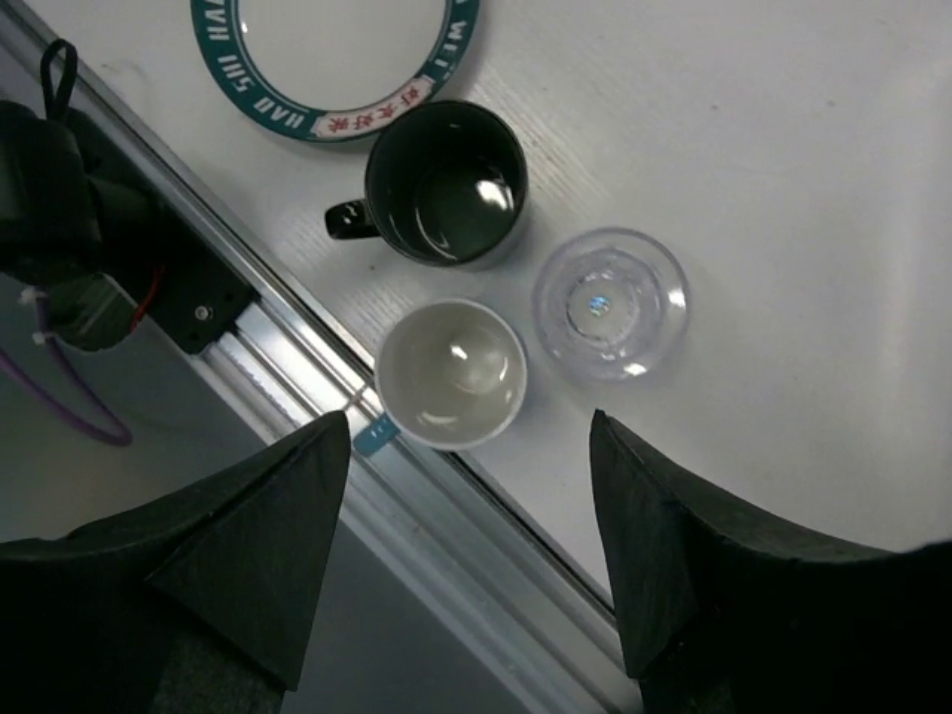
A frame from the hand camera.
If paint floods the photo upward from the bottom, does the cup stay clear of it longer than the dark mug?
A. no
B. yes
A
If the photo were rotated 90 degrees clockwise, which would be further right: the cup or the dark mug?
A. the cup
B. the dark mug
B
